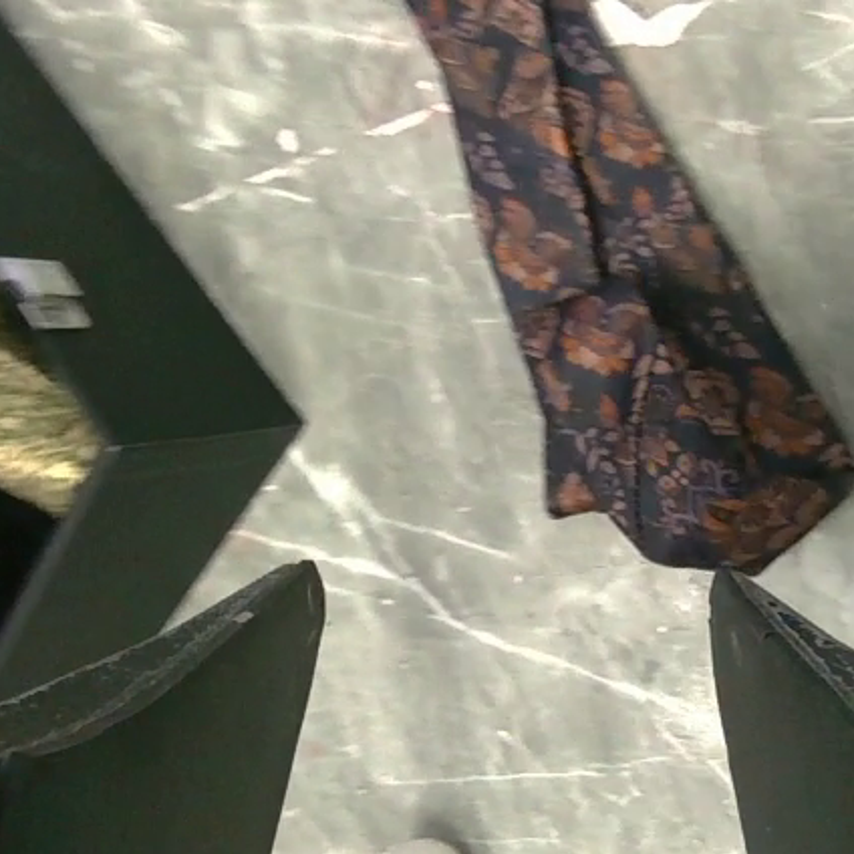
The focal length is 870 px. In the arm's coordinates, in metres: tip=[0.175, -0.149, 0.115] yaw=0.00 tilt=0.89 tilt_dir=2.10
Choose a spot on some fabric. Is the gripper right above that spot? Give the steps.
Fabric: pixel (697, 448)
Spot straight below the gripper: (679, 527)
Error right in the picture ≈ 0.004 m
Error up in the picture ≈ 0.020 m
Picture right, in the arm's axes = (cos(yaw), sin(yaw)) = (cos(0.00), sin(0.00)) = (1.000, 0.000)
Picture up, in the arm's axes = (-sin(yaw), cos(yaw)) = (0.000, 1.000)
Move = error right · picture right + error up · picture up = 0.004 · (1.000, 0.000) + 0.020 · (0.000, 1.000) = (0.004, 0.020) m
Goal = tip + move = (0.175, -0.149) + (0.004, 0.020) = (0.179, -0.129) m
Length of the move = √(0.004² + 0.020²) = 0.02040 m
Lined up (within 0.02 m)? 0.02040 ≥ 0.02, so no
